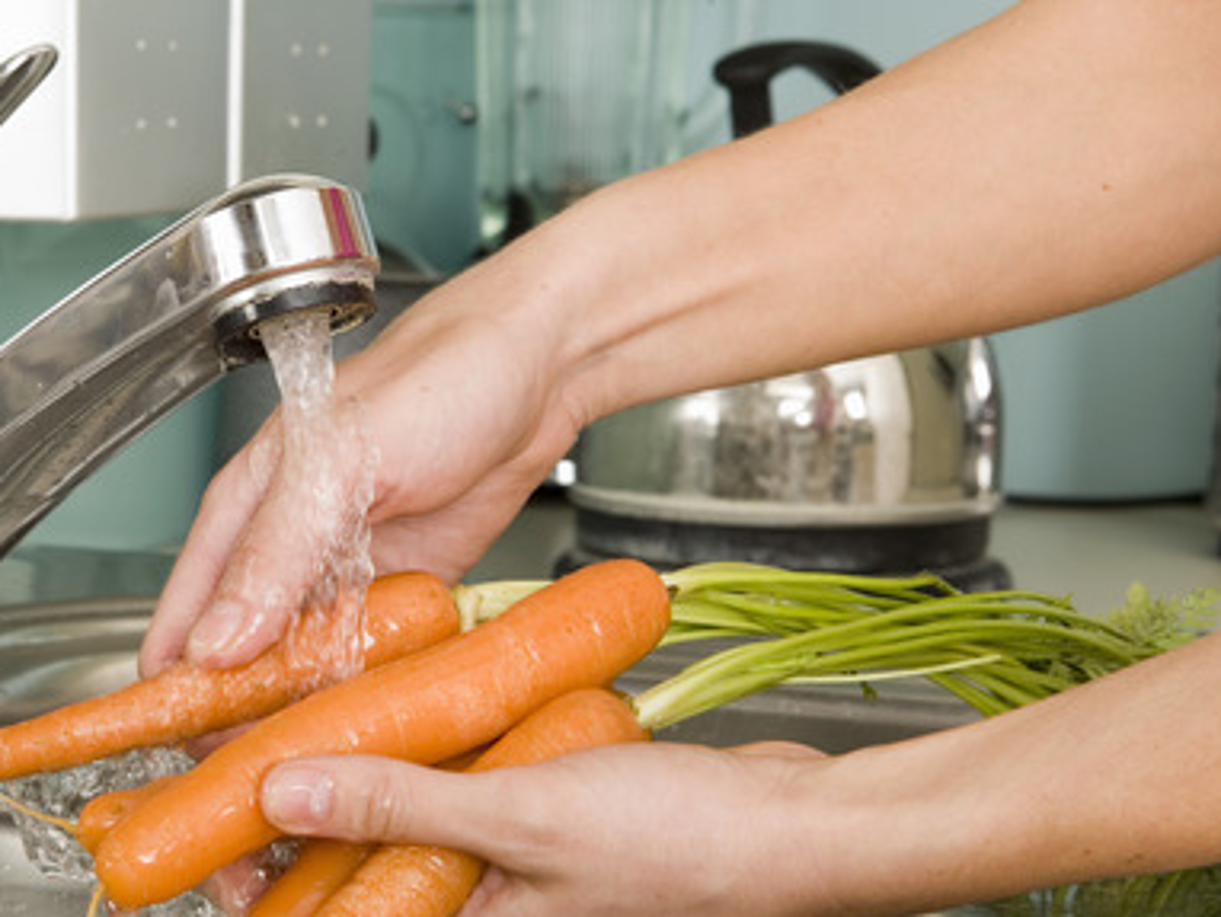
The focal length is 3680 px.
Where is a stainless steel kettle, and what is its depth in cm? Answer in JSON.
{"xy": [803, 439], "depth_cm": 154.1}
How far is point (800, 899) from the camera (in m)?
0.904
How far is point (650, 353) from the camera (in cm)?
109.7
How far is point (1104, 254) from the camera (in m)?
1.084
